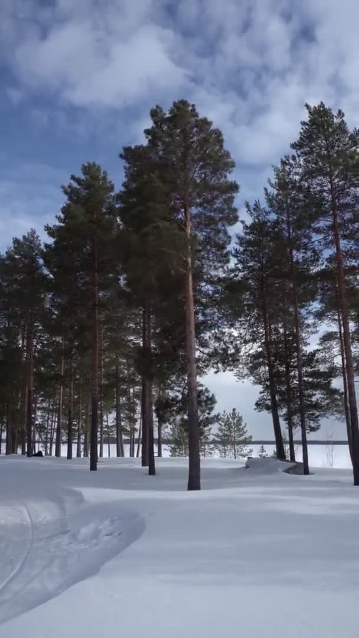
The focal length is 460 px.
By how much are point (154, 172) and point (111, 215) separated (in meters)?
7.17

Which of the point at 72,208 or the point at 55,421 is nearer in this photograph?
the point at 72,208

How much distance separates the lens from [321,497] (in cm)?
1080

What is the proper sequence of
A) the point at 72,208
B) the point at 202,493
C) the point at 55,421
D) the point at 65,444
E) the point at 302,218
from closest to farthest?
the point at 202,493 → the point at 302,218 → the point at 72,208 → the point at 55,421 → the point at 65,444

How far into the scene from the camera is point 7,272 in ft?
92.7

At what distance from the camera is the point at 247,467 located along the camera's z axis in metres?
20.9

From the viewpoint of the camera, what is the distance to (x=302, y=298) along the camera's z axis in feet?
56.2

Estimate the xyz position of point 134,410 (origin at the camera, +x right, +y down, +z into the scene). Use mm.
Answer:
(-3369, 6849, 34406)

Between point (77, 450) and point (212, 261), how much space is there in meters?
29.4

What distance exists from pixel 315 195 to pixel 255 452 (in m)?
59.4

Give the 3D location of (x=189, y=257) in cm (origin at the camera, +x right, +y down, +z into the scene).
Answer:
(31, -182, 1373)

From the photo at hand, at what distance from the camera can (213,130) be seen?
15062mm

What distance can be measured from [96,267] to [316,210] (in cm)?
1018

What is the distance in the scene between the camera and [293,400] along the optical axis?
2098cm

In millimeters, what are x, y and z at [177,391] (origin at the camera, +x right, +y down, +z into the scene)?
(-88, 3098, 19594)

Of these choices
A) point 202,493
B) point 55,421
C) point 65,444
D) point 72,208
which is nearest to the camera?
point 202,493

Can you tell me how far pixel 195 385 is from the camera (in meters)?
14.0

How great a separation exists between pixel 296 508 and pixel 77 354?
55.6ft

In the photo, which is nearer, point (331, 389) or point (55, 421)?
point (331, 389)

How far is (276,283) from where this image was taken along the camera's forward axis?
20719mm

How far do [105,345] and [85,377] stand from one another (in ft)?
7.53

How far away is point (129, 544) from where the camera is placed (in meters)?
6.91

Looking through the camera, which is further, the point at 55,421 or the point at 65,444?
the point at 65,444
